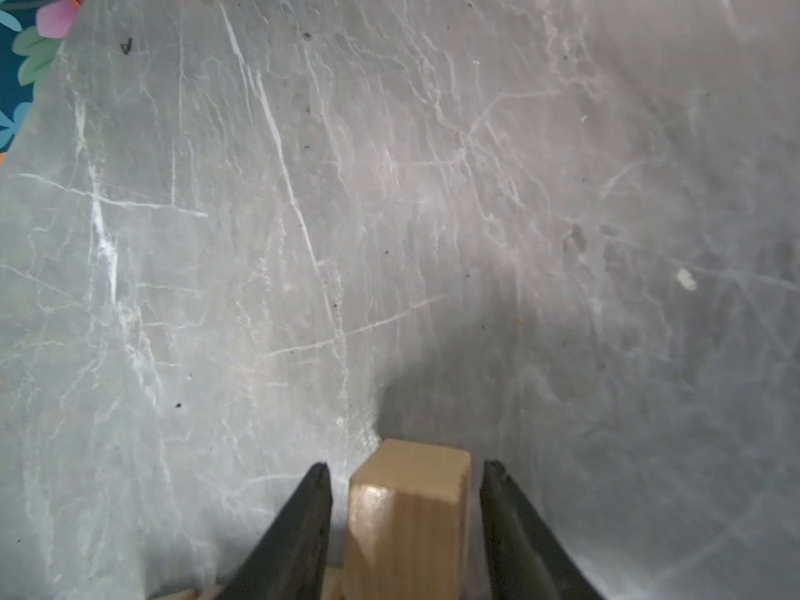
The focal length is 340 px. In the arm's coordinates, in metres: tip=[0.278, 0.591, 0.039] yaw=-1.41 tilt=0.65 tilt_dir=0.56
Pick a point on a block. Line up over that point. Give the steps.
Block: pixel (407, 518)
Spot straight below the gripper: (397, 482)
Offset right in the image: about 0.004 m
Offset up in the image: about -0.005 m
Image right, in the arm's axes = (cos(yaw), sin(yaw)) = (cos(-1.41), sin(-1.41)) = (0.160, -0.987)
Image up, in the arm's axes = (-sin(yaw), cos(yaw)) = (0.987, 0.160)
Move = offset right * image right + offset up * image up = 0.004 * (0.160, -0.987) + (-0.005) * (0.987, 0.160) = (-0.004, -0.005) m
Target = tip + move = (0.278, 0.591) + (-0.004, -0.005) = (0.274, 0.586) m
Distance to move = sqrt((-0.004)^2 + (-0.005)^2) = 0.006 m
Already lined up (within 0.02 m)? 0.006 < 0.02, so yes
